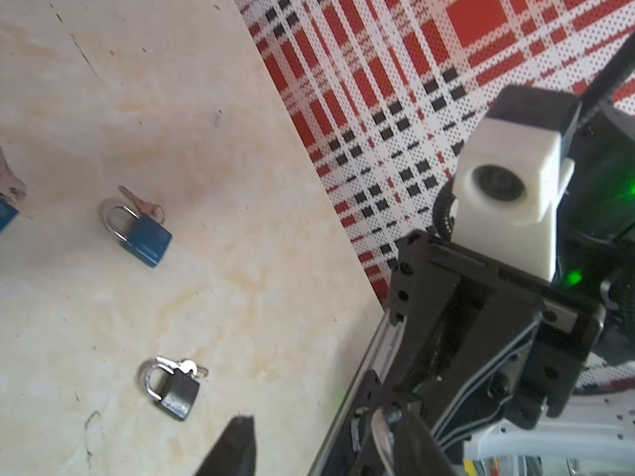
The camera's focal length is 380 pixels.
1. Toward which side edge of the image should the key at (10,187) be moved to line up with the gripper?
Right
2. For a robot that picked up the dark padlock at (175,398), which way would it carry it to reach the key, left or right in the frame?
Left
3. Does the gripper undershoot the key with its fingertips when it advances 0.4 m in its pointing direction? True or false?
False
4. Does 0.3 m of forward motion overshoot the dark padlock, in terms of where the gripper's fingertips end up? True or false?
True
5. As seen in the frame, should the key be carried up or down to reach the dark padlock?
Down
